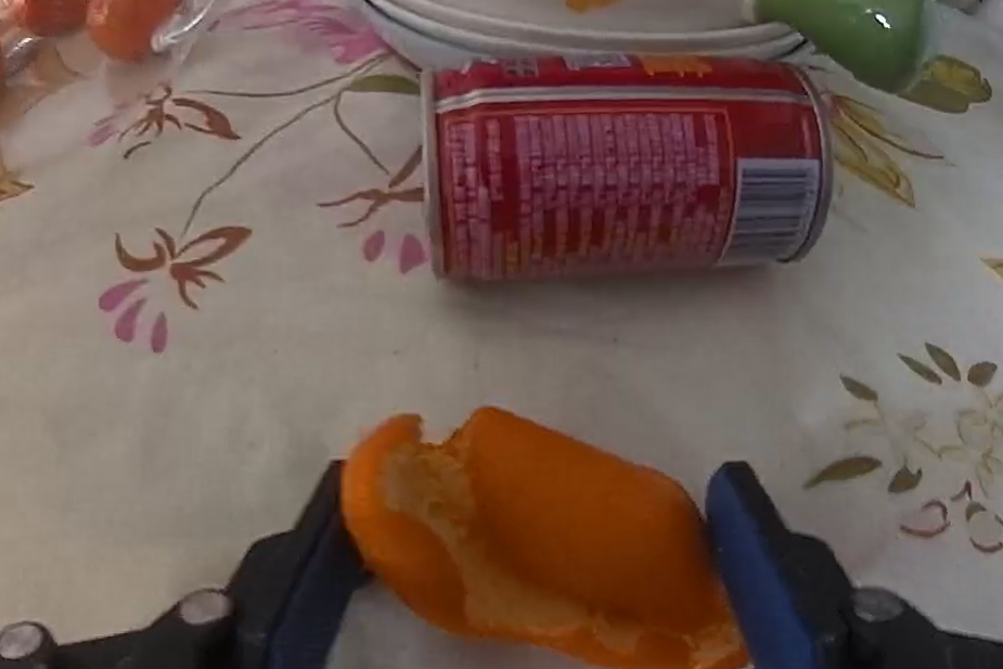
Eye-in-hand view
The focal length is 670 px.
the red can width (real) (mm)	46
the red can range from camera (mm)	126
the orange peel depth from viewpoint (mm)	96
